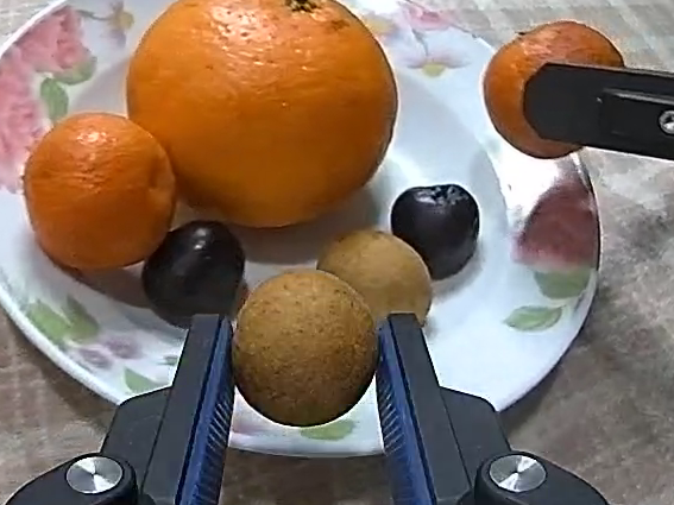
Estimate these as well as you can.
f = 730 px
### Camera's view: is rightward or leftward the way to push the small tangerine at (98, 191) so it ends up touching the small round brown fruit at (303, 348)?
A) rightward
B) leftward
A) rightward

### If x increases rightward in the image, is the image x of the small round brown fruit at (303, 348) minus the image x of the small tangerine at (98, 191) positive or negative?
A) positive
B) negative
A) positive

